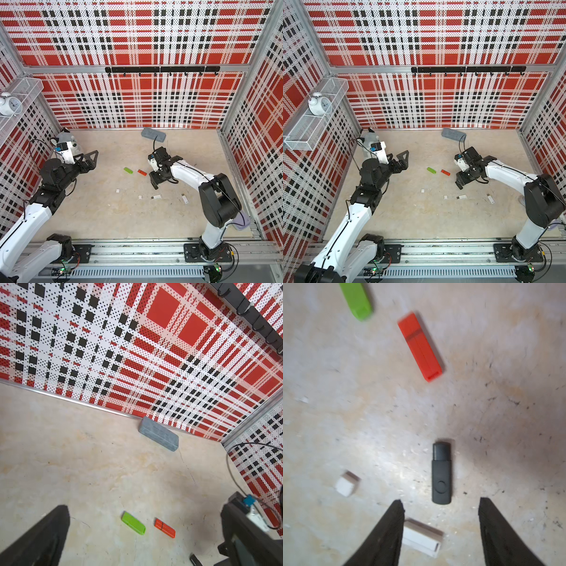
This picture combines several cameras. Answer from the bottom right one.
> which direction should the robot hand go, and how much, to face the red drive seen at 419,347 straight on
[A] left 19 millimeters, down 81 millimeters
[B] left 19 millimeters, up 81 millimeters
B
> Looking down from my wrist, is the green drive seen at 355,300 off to my left?
[A] No
[B] Yes
B
> Please estimate how far the red drive seen at 419,347 lies ahead of the gripper tips along its pointing axis.
[A] 156 millimeters
[B] 90 millimeters
[C] 272 millimeters
B
